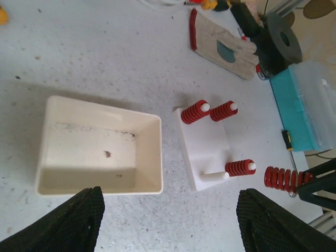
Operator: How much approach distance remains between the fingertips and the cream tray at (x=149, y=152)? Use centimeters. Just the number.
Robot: 19.3
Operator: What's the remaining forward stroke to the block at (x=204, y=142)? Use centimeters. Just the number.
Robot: 29.0
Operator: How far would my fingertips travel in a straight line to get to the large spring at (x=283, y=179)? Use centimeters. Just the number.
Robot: 22.3
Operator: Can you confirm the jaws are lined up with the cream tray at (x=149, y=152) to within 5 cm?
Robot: no
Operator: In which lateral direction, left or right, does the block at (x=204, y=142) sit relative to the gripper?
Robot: right
